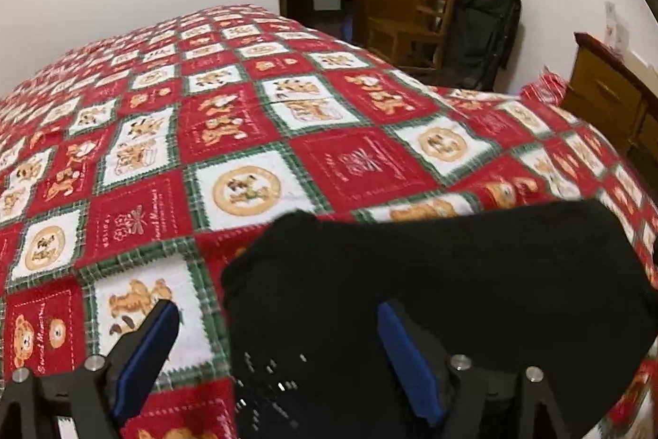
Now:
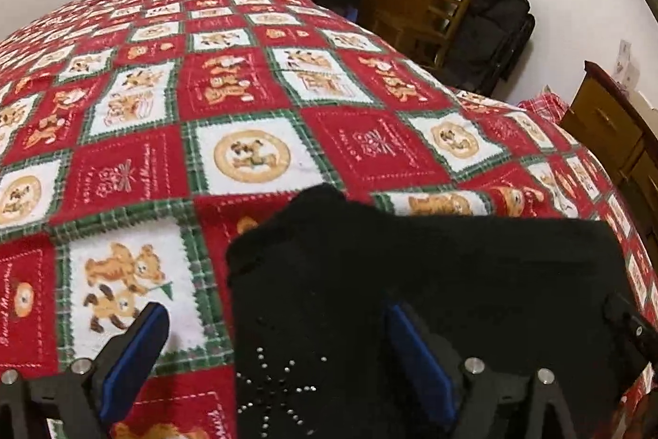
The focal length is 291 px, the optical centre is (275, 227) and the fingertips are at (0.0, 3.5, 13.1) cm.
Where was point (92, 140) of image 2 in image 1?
[106, 190]
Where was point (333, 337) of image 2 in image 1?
[318, 342]
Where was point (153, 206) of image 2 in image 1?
[161, 246]
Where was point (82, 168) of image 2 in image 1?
[99, 216]
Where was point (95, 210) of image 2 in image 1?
[114, 252]
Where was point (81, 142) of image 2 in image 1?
[96, 192]
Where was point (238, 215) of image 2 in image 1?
[234, 246]
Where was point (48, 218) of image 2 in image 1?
[74, 263]
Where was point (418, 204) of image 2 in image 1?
[399, 215]
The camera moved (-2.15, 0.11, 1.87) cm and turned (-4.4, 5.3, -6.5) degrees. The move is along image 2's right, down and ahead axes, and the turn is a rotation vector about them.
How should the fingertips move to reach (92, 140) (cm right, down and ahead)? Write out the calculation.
Match in image 1: (106, 190)
Lens distortion: too large to triangulate
Depth by eye ≈ 19.8 cm
Right of the camera ≈ -15.2 cm
Down from the camera ≈ -7.1 cm
From the fingertips = (right, down, depth) - fingertips = (-15.2, -7.1, 19.8) - (0.0, 3.5, 13.1) = (-15.2, -10.6, 6.7) cm
Between the fingers? no
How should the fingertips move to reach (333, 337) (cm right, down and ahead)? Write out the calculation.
Match in image 1: (318, 342)
Lens distortion: small
Corrected for the turn = (318, 342) rotated by (4.4, -5.3, 6.5) degrees = (278, 319)
Disparity in x = 278 - 333 = -55 px
Pixels from centre = 278 - 275 = 3 px
Depth = (focal length × move right - pixels from centre × move ahead) / disparity = (291 × (-2.15) - 3 × 1.87) / (-55) = (-625.65 - 5.61) / (-55) = -631.26 / (-55) = 11.5 cm
Right of the camera ≈ 2.5 cm
Down from the camera ≈ 4.7 cm
From the fingertips = (right, down, depth) - fingertips = (2.5, 4.7, 11.5) - (0.0, 3.5, 13.1) = (2.5, 1.2, -1.6) cm
Between the fingers? maybe
